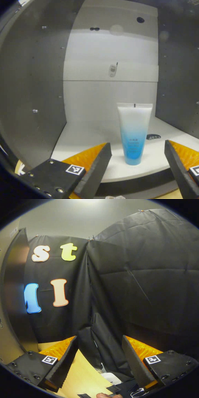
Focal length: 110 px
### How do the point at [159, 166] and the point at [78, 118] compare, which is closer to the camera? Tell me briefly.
Should be the point at [159, 166].

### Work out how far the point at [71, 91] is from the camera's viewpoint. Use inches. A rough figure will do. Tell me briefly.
16 in or so.

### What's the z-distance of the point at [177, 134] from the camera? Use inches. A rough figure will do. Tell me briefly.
Maybe 10 in.

